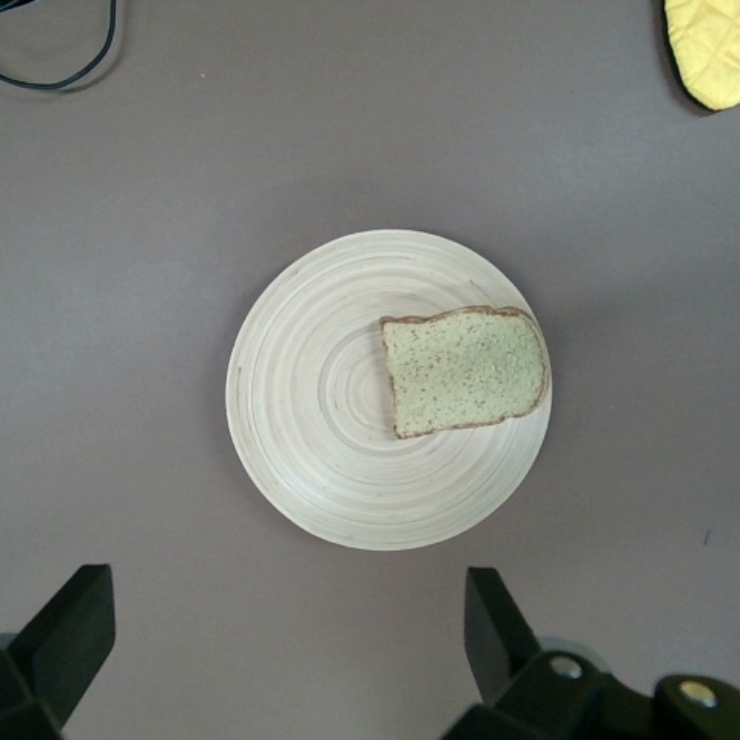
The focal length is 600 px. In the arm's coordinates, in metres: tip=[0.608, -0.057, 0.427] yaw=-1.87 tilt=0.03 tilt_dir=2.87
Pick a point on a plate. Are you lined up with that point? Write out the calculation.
Plate: pixel (309, 400)
Going straight down, the gripper lands at: (316, 390)
Gap right in the picture ≈ -0.007 m
Gap up in the picture ≈ -0.010 m
Picture right, in the arm's axes = (cos(yaw), sin(yaw)) = (cos(-1.87), sin(-1.87)) = (-0.295, -0.956)
Picture up, in the arm's axes = (-sin(yaw), cos(yaw)) = (0.956, -0.295)
Move = gap right · picture right + gap up · picture up = -0.007 · (-0.295, -0.956) + (-0.010) · (0.956, -0.295) = (-0.007, 0.010) m
Target = tip + move = (0.608, -0.057) + (-0.007, 0.010) = (0.601, -0.047) m
Length of the move = √((-0.007)² + 0.010²) = 0.012 m
Lined up (within 0.02 m)? 0.012 < 0.02, so yes
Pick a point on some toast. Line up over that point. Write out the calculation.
Toast: pixel (464, 370)
Going straight down, the gripper lands at: (316, 390)
Gap right in the picture ≈ 0.139 m
Gap up in the picture ≈ 0.019 m
Picture right, in the arm's axes = (cos(yaw), sin(yaw)) = (cos(-1.87), sin(-1.87)) = (-0.295, -0.956)
Picture up, in the arm's axes = (-sin(yaw), cos(yaw)) = (0.956, -0.295)
Move = gap right · picture right + gap up · picture up = 0.139 · (-0.295, -0.956) + 0.019 · (0.956, -0.295) = (-0.023, -0.138) m
Target = tip + move = (0.608, -0.057) + (-0.023, -0.138) = (0.585, -0.195) m
Length of the move = √((-0.023)² + (-0.138)²) = 0.140 m
Lined up to begin with (within 0.02 m)? 0.140 ≥ 0.02, so no
